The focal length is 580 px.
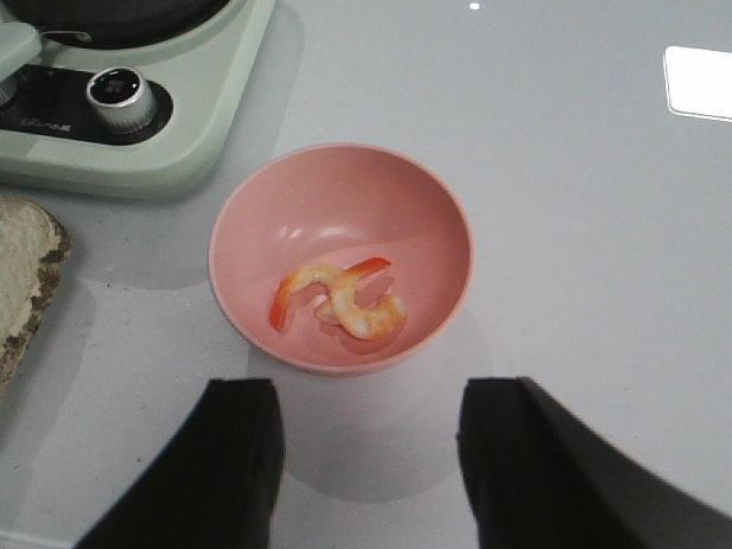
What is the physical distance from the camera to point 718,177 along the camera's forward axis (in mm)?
390

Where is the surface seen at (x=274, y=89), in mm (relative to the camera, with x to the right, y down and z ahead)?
(-67, -136, 426)

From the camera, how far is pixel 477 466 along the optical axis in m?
0.102

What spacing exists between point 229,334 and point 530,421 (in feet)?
0.844

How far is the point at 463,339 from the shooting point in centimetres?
33.3

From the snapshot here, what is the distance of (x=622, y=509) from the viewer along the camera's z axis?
0.245 feet

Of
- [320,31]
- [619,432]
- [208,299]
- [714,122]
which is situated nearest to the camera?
[619,432]

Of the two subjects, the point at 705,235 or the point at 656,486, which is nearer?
the point at 656,486

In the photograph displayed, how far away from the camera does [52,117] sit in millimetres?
331

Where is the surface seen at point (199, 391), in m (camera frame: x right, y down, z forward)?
(-0.090, 0.064, 0.319)

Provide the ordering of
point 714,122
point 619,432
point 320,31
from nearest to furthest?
point 619,432
point 714,122
point 320,31

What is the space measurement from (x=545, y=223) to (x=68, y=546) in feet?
1.037

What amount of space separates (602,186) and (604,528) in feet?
1.133

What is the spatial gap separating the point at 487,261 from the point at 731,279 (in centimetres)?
14.3

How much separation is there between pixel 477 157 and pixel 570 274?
0.102 metres

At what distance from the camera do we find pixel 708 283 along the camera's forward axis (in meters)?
0.352

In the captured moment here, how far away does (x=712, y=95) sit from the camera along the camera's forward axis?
0.425m

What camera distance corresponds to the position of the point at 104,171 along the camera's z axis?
1.046ft

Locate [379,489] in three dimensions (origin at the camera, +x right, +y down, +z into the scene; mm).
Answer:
(6, 107, 295)

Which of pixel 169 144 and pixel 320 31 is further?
pixel 320 31

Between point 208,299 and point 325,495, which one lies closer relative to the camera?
point 325,495

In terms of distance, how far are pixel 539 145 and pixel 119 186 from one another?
271 mm

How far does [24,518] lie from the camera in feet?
0.945
